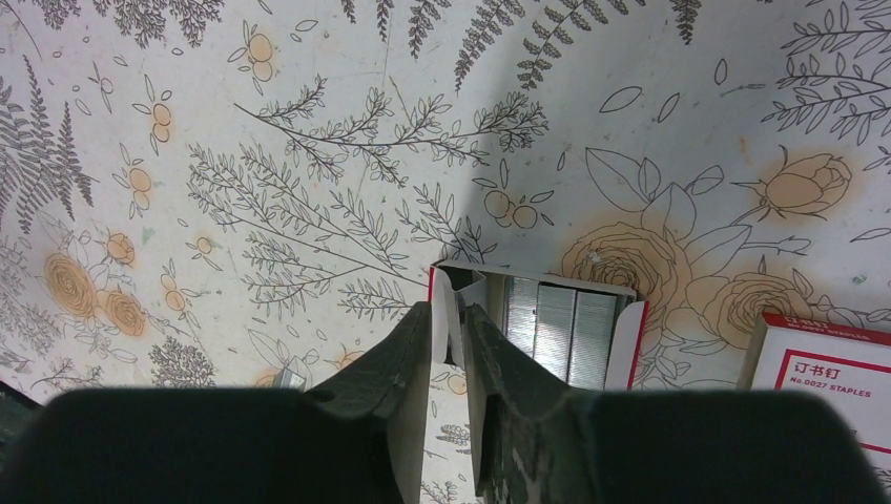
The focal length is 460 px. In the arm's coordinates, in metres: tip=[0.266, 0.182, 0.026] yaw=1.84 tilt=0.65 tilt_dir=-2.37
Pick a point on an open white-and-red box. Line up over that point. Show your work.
Open white-and-red box: pixel (628, 334)
Going straight down, the gripper lands at: (458, 300)
Error right in the image ≈ 0.056 m
Error up in the image ≈ -0.006 m
Image right, in the arm's axes = (cos(yaw), sin(yaw)) = (cos(1.84), sin(1.84)) = (-0.266, 0.964)
Image up, in the arm's axes = (-sin(yaw), cos(yaw)) = (-0.964, -0.266)
Move = error right × image right + error up × image up = 0.056 × (-0.266, 0.964) + (-0.006) × (-0.964, -0.266) = (-0.009, 0.056) m
Goal = tip + move = (0.266, 0.182) + (-0.009, 0.056) = (0.257, 0.238) m
Length of the move = √((-0.009)² + 0.056²) = 0.057 m
Lined up to begin with (within 0.02 m)? 0.057 ≥ 0.02, so no
